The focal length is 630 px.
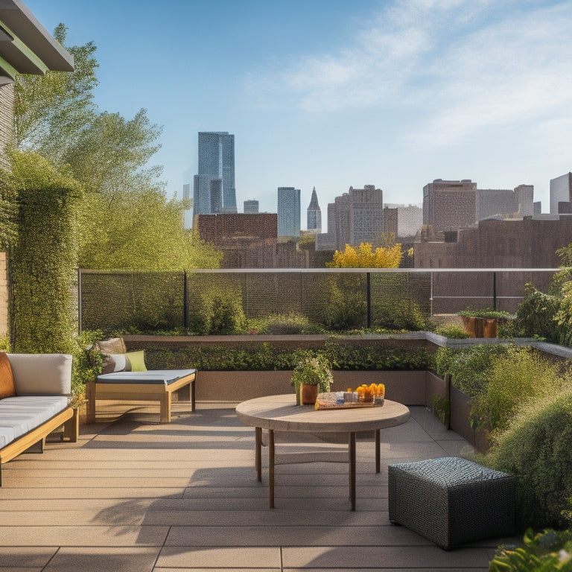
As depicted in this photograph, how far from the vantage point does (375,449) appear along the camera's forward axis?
461 cm

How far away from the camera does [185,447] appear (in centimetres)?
529

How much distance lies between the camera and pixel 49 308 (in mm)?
6141

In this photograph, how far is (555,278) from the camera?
4395 mm

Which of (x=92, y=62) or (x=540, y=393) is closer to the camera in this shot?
(x=540, y=393)

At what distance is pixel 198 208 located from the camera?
54094mm

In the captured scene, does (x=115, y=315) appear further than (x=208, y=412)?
Yes

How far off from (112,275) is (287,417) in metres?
5.25

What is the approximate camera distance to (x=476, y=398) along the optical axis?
191 inches

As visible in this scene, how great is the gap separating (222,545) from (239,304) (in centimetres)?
522

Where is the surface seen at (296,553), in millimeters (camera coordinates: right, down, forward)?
(52, 1276, 3029)

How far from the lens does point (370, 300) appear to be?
827 centimetres

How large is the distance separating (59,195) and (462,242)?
4485 centimetres

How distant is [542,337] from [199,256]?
36.5 feet

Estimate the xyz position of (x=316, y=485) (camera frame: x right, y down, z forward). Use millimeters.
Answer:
(202, 1308, 4145)

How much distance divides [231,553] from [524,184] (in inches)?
2566

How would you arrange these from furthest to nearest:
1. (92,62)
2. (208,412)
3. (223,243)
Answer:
(223,243) > (92,62) > (208,412)

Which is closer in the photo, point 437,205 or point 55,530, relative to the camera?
point 55,530

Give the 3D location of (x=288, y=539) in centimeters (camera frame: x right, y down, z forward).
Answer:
(1, 128, 320)

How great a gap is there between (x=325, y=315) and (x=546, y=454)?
5.34m

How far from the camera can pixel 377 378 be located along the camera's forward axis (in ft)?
23.5

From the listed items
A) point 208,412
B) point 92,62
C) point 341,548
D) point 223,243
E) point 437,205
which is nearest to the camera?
point 341,548

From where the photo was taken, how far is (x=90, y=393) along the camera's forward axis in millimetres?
6164
